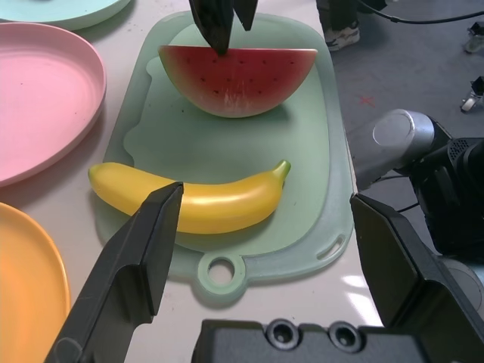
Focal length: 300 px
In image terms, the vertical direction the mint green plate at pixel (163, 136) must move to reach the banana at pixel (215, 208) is down.
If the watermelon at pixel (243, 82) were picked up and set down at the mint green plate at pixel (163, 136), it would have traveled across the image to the left.
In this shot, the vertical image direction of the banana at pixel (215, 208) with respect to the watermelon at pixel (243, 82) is down.
